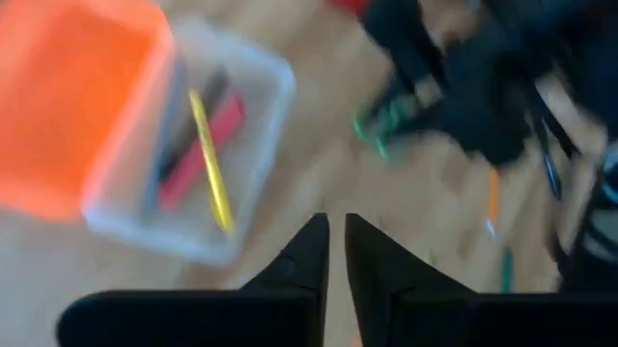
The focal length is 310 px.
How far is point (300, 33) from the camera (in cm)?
38.7
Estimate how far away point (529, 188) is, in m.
0.440
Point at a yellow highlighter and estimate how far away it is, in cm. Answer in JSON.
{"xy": [219, 203], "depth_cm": 32.3}
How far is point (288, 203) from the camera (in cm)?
34.4
